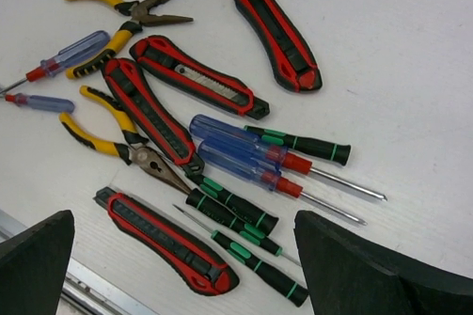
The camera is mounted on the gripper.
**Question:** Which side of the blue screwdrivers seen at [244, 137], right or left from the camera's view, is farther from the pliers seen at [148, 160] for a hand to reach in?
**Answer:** right

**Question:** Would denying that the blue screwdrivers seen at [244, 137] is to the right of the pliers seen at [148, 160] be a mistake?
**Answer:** yes

